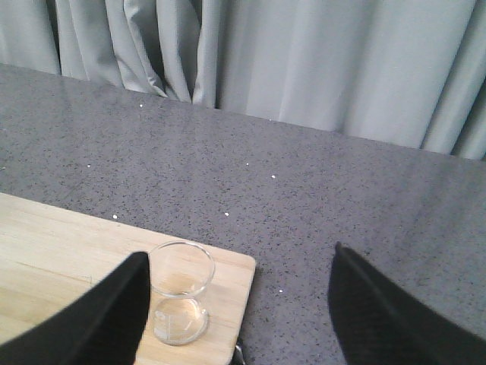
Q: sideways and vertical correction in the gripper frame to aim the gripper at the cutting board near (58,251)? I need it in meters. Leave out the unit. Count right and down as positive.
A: -0.163, 0.108
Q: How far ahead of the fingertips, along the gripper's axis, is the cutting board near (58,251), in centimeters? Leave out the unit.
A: 18.9
